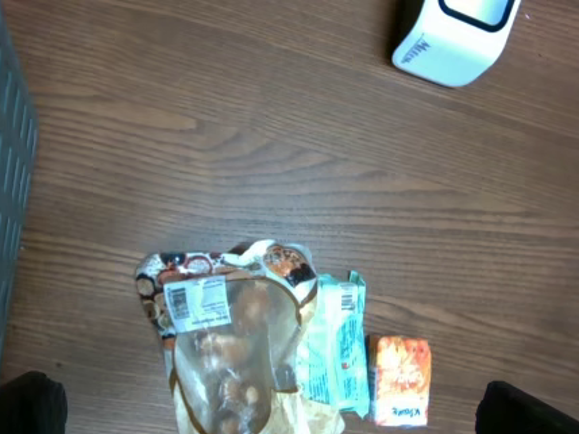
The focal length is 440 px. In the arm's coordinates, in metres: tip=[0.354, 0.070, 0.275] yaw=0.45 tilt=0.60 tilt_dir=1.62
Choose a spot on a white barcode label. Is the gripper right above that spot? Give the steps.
White barcode label: at (195, 298)
Spot straight below the gripper: (181, 317)
Error right in the image ≈ 0.010 m
Error up in the image ≈ 0.015 m
Image right, in the arm's axes = (cos(yaw), sin(yaw)) = (cos(0.45), sin(0.45)) = (0.900, 0.435)
Image up, in the arm's axes = (-sin(yaw), cos(yaw)) = (-0.435, 0.900)
Move = error right × image right + error up × image up = 0.010 × (0.900, 0.435) + 0.015 × (-0.435, 0.900) = (0.002, 0.018) m
Target = tip + move = (0.354, 0.070) + (0.002, 0.018) = (0.356, 0.088) m
Distance to move = √(0.002² + 0.018²) = 0.018 m
Lined up (within 0.02 m)? 0.018 < 0.02, so yes
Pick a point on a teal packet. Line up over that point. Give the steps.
Teal packet: at (329, 356)
Spot straight below the gripper: (181, 317)
Error right in the image ≈ 0.126 m
Error up in the image ≈ -0.034 m
Image right, in the arm's axes = (cos(yaw), sin(yaw)) = (cos(0.45), sin(0.45)) = (0.900, 0.435)
Image up, in the arm's axes = (-sin(yaw), cos(yaw)) = (-0.435, 0.900)
Move = error right × image right + error up × image up = 0.126 × (0.900, 0.435) + (-0.034) × (-0.435, 0.900) = (0.128, 0.024) m
Target = tip + move = (0.354, 0.070) + (0.128, 0.024) = (0.482, 0.094) m
Distance to move = √(0.128² + 0.024²) = 0.130 m
Already lined up (within 0.02 m)? 0.130 ≥ 0.02, so no
